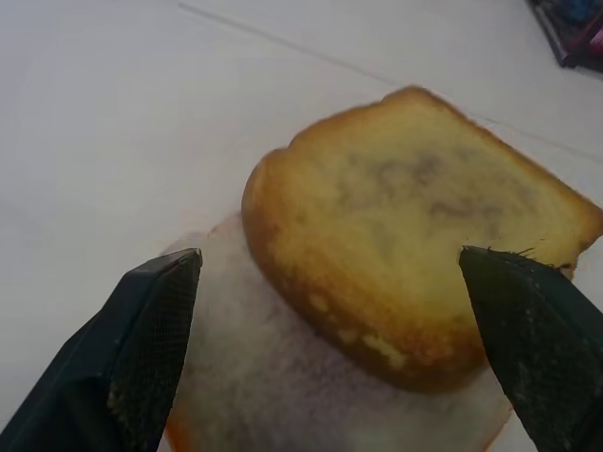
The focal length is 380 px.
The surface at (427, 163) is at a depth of 15.0 cm.
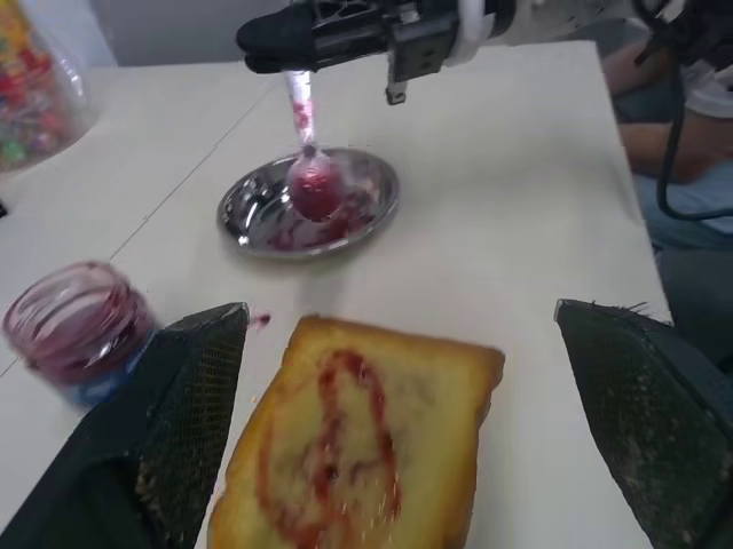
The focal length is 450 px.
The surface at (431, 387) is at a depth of 21.5 cm.
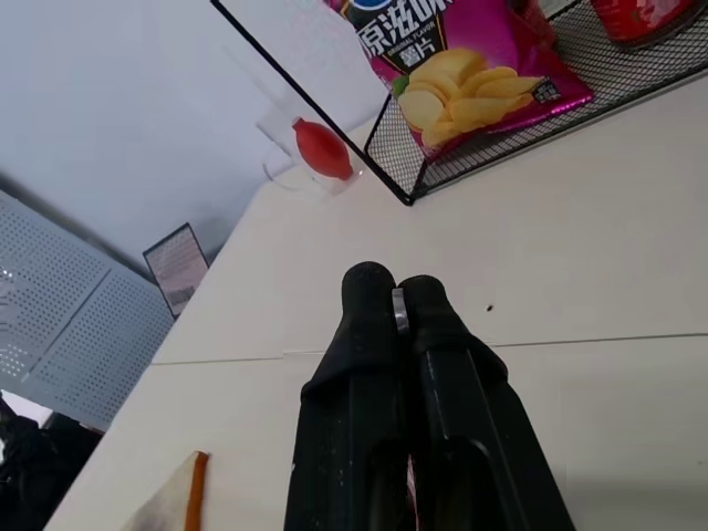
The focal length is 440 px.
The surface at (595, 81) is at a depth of 30.6 cm.
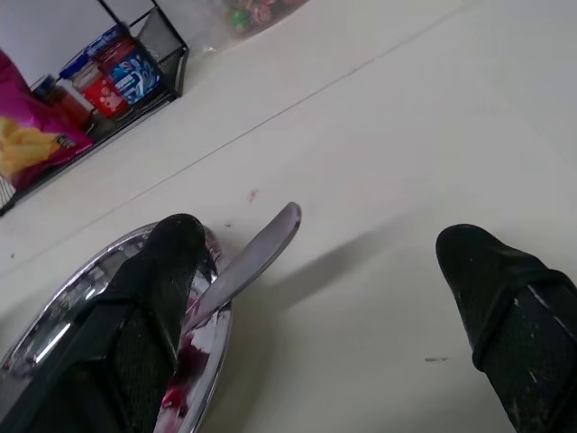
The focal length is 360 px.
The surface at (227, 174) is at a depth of 24.2 cm.
